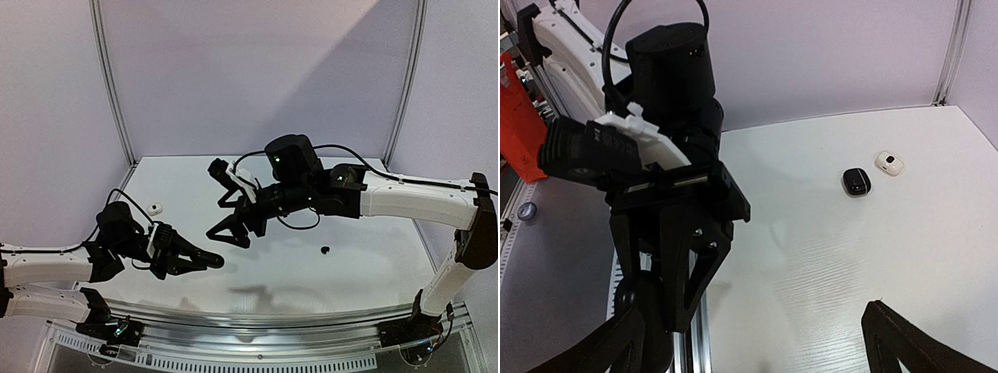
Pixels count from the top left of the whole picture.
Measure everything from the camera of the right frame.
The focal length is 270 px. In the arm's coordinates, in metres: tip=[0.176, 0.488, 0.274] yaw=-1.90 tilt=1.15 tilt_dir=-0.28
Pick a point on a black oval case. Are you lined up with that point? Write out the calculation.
Black oval case: at (857, 184)
Going straight down, the gripper lands at: (779, 359)
Gap right in the image ≈ 0.153 m
Gap up in the image ≈ 0.260 m
Image right, in the arm's axes = (cos(yaw), sin(yaw)) = (cos(-1.90), sin(-1.90)) = (-0.323, -0.946)
Image up, in the arm's axes = (-sin(yaw), cos(yaw)) = (0.946, -0.323)
Move = gap right * image right + gap up * image up = 0.153 * (-0.323, -0.946) + 0.260 * (0.946, -0.323) = (0.197, -0.229) m
New position = tip + move = (0.176, 0.488) + (0.197, -0.229) = (0.373, 0.259) m
Distance to move = sqrt(0.197^2 + (-0.229)^2) = 0.302 m
Lined up (within 0.02 m)? 0.302 >= 0.02, so no
